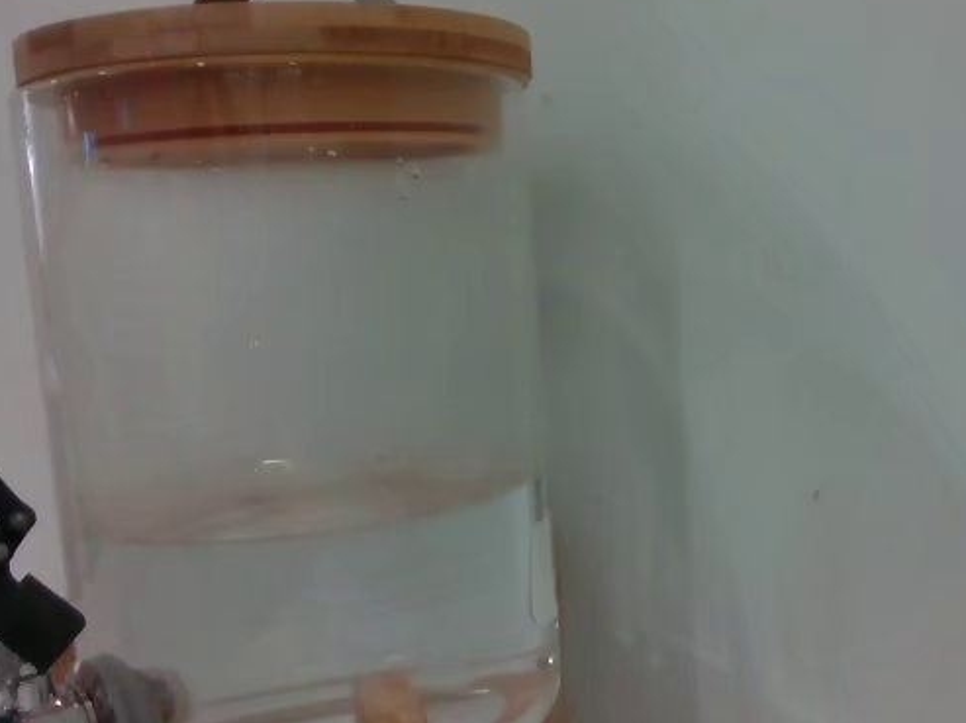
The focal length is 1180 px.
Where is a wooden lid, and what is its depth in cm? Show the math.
Location: (208, 30)
Edges: (14, 44), (527, 40)
Size in pixels = √((527 − 14)² + (44 − 40)²) = 513 px
True size ≈ 13.8 cm
Distance from the camera = focal length × true size / size in pixels = 1180 × 13.8 / 513 = 31.7 cm
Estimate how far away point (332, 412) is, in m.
0.335
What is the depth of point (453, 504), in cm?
35.4
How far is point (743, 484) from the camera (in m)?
0.439
